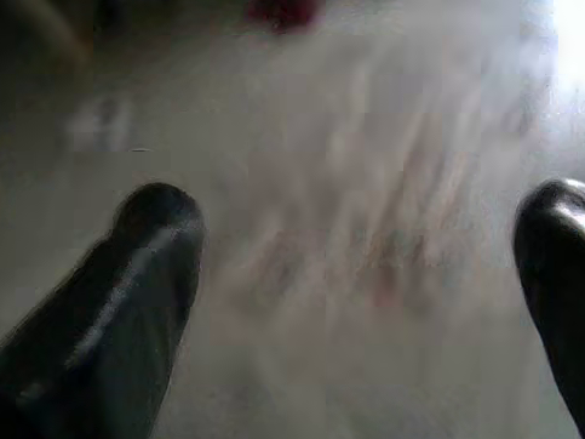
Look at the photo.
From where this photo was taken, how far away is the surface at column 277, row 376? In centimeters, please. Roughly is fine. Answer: Around 80 centimeters.
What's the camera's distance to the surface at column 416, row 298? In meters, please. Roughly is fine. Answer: Around 0.81 meters.
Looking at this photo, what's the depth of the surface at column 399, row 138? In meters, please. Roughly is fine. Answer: It's about 1.00 meters away.
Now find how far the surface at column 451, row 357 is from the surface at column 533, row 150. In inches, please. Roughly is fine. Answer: The distance is about 18 inches.
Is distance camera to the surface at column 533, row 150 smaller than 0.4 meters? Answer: Nope
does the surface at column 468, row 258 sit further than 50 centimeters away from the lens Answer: Yep
